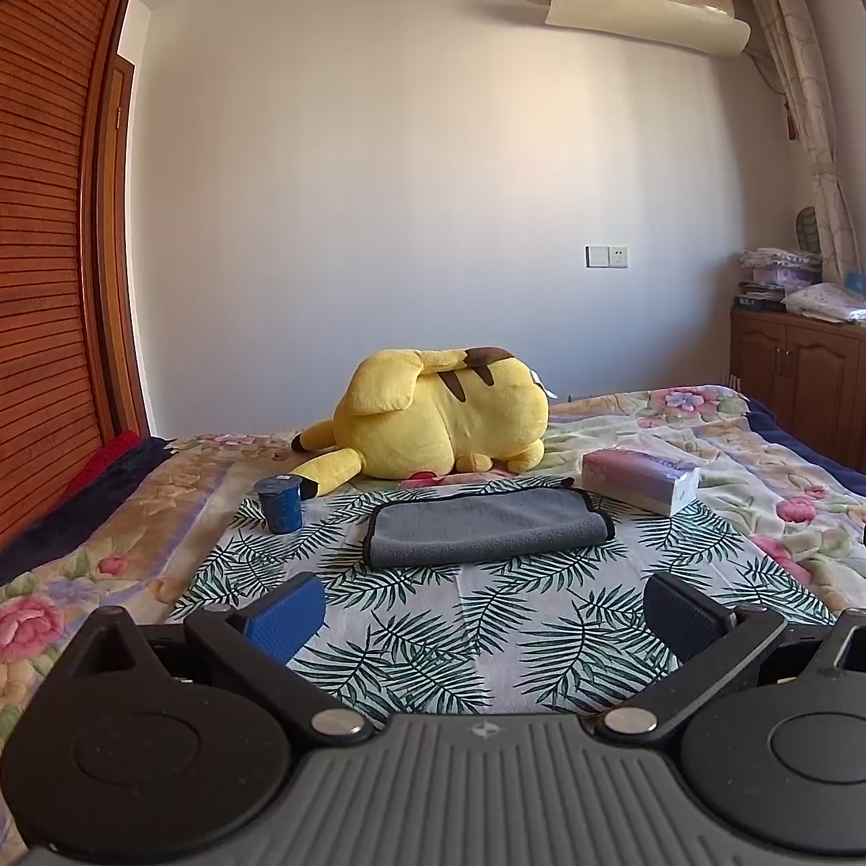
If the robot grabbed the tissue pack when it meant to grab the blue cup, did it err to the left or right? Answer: right
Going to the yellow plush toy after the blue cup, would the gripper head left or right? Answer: right
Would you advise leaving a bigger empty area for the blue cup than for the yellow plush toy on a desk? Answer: no
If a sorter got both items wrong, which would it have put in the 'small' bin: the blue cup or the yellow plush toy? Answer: the yellow plush toy
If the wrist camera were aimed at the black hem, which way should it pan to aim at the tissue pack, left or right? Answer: right
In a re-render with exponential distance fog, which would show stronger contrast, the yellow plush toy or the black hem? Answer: the black hem
